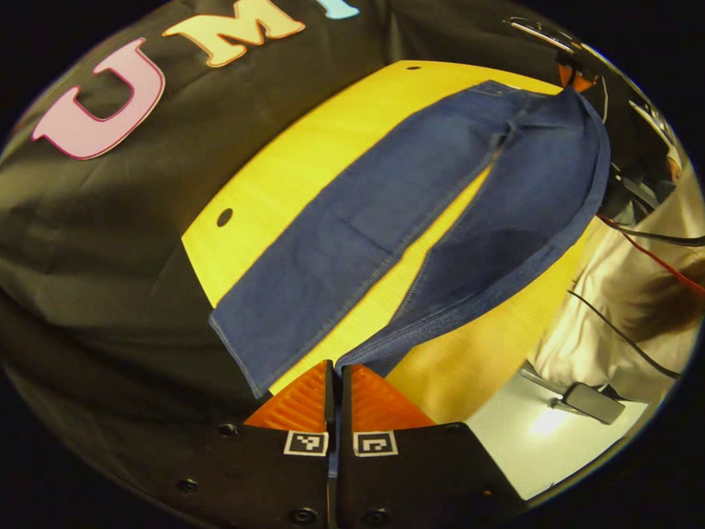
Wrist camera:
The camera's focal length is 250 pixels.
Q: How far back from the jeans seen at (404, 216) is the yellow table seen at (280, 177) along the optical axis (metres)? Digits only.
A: 0.150
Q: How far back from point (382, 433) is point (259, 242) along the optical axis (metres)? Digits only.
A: 0.337
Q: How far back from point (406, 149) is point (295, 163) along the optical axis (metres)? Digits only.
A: 0.109
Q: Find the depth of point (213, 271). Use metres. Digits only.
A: 0.423
